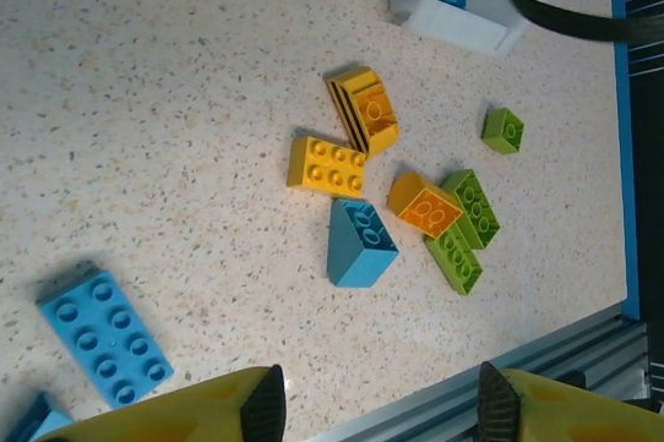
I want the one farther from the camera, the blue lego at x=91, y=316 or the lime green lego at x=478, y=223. The lime green lego
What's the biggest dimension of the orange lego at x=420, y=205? 5.6 cm
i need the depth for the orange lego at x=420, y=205 35.6 cm
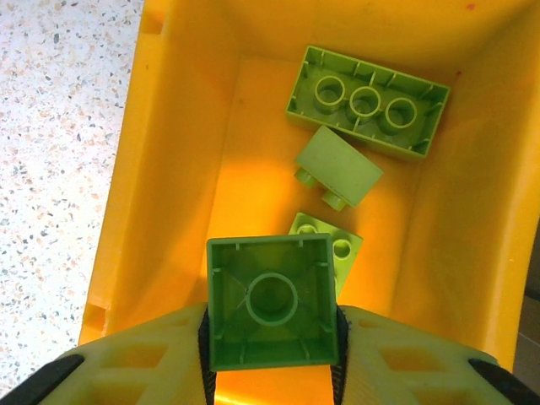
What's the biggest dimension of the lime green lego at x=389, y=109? 6.2 cm
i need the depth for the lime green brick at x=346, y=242 14.2 cm
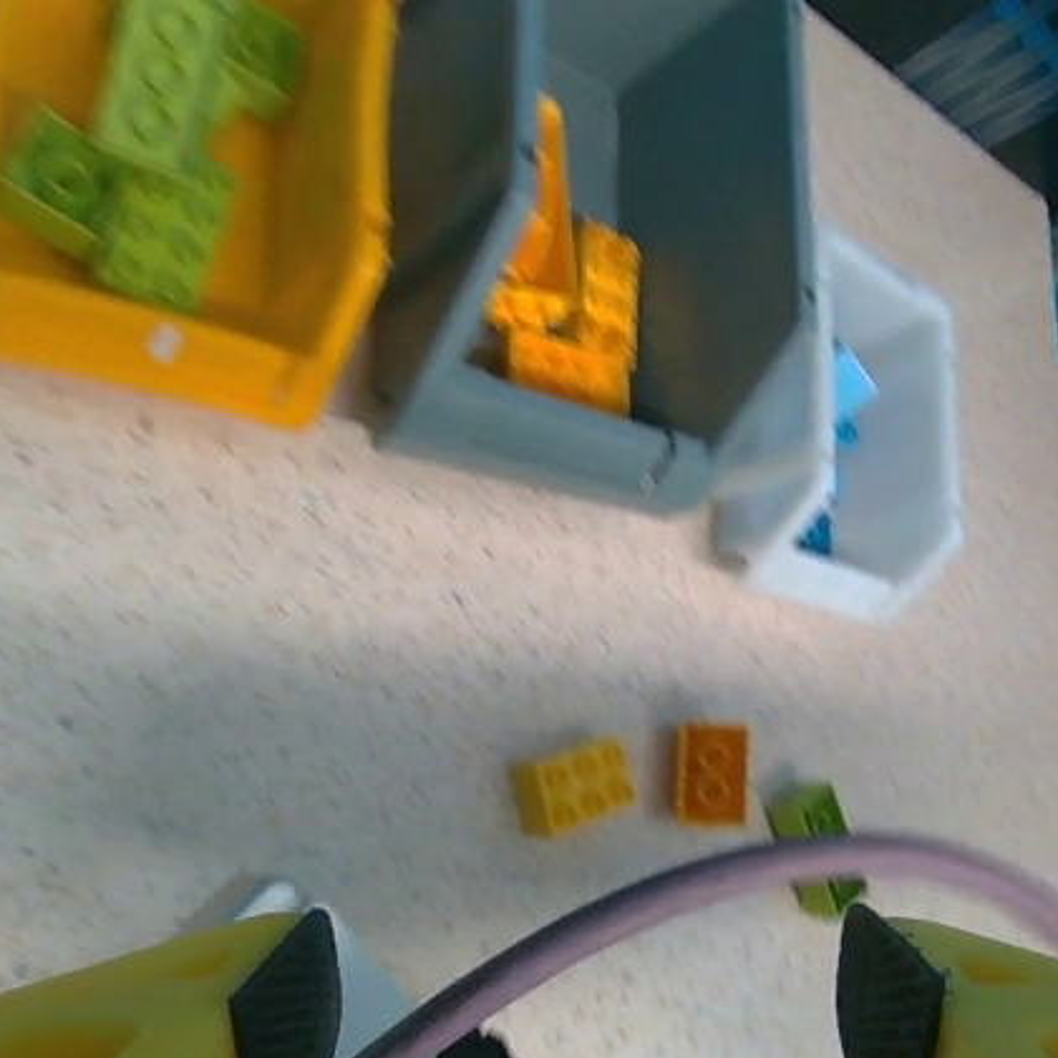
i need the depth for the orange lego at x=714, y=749 46.1 cm
